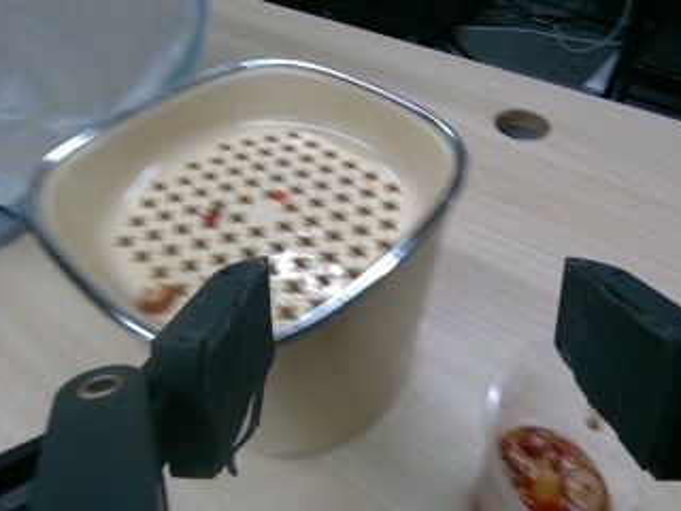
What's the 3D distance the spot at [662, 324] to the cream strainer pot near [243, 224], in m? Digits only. 0.156
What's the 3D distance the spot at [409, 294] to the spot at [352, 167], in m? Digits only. 0.073
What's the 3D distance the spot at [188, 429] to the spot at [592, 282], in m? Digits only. 0.073
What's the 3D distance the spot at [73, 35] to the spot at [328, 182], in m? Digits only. 0.167
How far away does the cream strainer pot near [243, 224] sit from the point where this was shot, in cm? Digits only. 19.3
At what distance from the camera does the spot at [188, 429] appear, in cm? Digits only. 6.9
